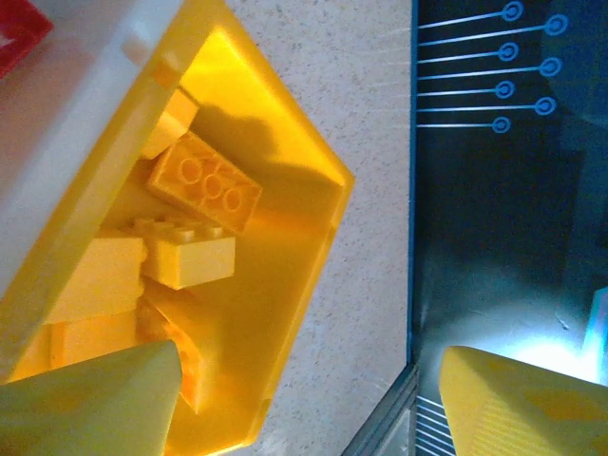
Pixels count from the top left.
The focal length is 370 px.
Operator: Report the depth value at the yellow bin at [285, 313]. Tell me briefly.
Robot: Relative to the camera, the yellow bin at [285, 313] sits at a depth of 7.0 inches.
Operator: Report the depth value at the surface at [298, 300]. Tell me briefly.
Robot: Relative to the camera, the surface at [298, 300] sits at a depth of 7.0 inches.
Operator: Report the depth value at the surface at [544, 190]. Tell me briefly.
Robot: Relative to the camera, the surface at [544, 190] sits at a depth of 15.6 inches.
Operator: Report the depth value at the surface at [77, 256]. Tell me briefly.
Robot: Relative to the camera, the surface at [77, 256] sits at a depth of 3.7 inches.
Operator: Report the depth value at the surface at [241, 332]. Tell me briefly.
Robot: Relative to the camera, the surface at [241, 332] sits at a depth of 7.3 inches.
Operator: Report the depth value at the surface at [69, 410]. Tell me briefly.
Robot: Relative to the camera, the surface at [69, 410] sits at a depth of 2.4 inches.
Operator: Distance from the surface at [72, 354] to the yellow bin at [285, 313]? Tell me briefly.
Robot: Going straight from the yellow bin at [285, 313] to the surface at [72, 354] covers 3.7 inches.
